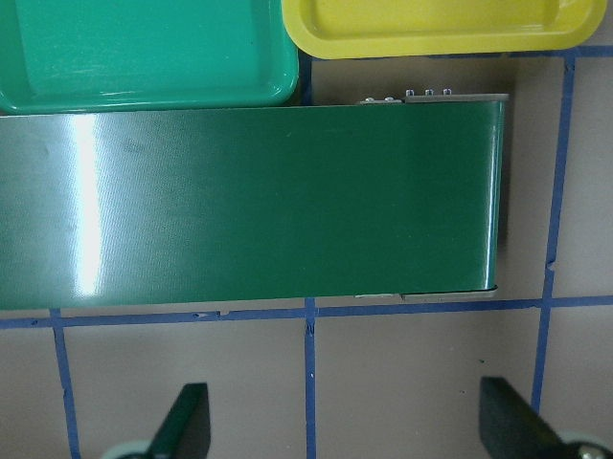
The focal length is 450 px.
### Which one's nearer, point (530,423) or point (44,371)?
Point (530,423).

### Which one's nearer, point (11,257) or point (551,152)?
Point (11,257).

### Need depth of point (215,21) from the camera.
37.5 centimetres.

